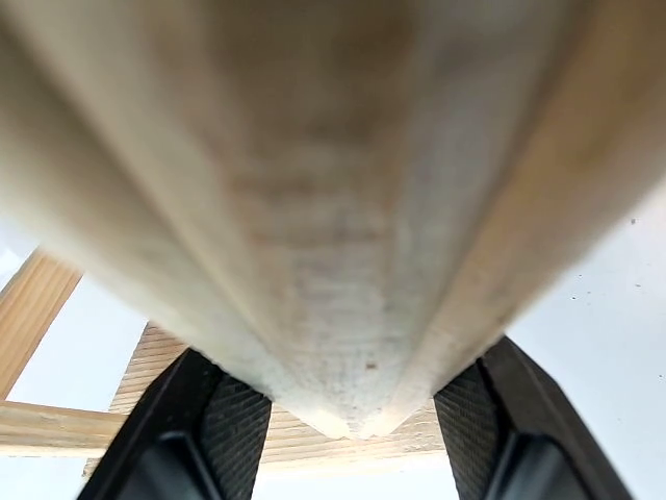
Question: How far away does the surface at column 454, row 301 sit from the point where this was shot? (in centimetres) Just the number.
Answer: 5.0

Question: How far away does the surface at column 206, row 321 sit from the point where this was shot? (in centimetres) Just the number.
Answer: 5.5

Question: How far away does the surface at column 84, row 374 sit from the point where this was shot? (in centimetres) Just the number.
Answer: 26.9

Question: How far away does the surface at column 70, row 390 sit from the point where this was shot? (in centimetres) Just the number.
Answer: 26.3

Question: How far away does the surface at column 114, row 17 sit from the point where this was shot? (in centimetres) Just the number.
Answer: 2.9

Question: How far away does the surface at column 595, row 326 sit from the point where this was shot? (in centimetres) Just the number.
Answer: 21.1

Question: What's the range from the camera to the surface at column 470, row 169? (in centimetres) Just the number.
Answer: 3.6

